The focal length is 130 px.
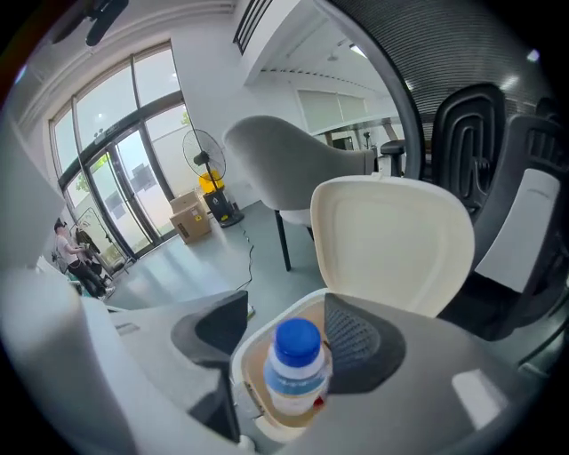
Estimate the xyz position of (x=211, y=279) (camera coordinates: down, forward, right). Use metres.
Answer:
(0.439, 1.010, -0.632)

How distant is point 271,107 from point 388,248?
3.468 metres

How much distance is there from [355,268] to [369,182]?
0.134 meters

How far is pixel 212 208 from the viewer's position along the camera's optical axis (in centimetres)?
221.0

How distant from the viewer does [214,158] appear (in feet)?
6.941

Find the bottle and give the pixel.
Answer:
(294, 368)

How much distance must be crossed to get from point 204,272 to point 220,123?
2.579 meters

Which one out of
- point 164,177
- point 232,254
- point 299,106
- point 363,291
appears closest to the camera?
point 363,291

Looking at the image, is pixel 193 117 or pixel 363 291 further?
pixel 193 117

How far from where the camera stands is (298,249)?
1.052 metres

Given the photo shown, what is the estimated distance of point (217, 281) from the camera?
0.976 metres

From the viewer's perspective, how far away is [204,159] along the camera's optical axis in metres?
1.592

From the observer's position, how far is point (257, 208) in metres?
2.312

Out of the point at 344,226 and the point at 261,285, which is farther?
the point at 261,285

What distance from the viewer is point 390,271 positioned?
13.5 cm

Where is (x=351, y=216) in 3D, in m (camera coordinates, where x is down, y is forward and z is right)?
(-0.013, 0.149, 0.077)

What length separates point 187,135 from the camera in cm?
201.0

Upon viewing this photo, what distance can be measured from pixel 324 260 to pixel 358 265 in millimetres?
63
